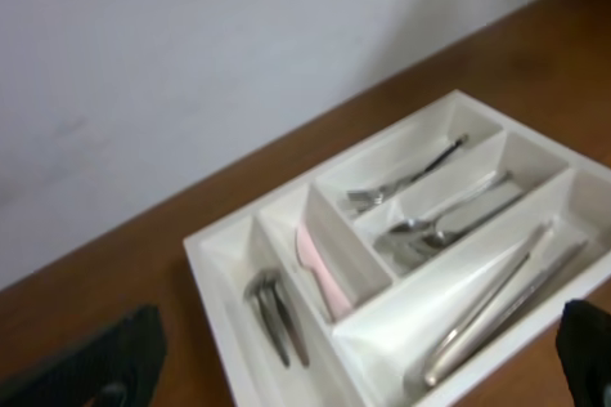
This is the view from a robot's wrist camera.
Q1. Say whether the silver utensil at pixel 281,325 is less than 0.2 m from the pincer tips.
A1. Nope

